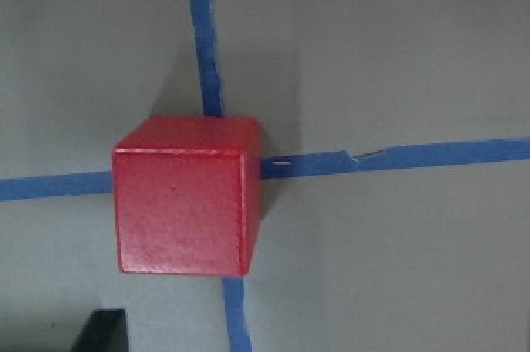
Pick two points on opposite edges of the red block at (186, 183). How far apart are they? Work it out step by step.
True size ≈ 6.1 cm
Endpoints: (186, 118), (186, 273)
Size in pixels = 273 - 118 = 155 px
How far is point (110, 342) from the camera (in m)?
0.13
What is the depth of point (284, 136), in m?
0.28
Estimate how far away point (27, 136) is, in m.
0.29
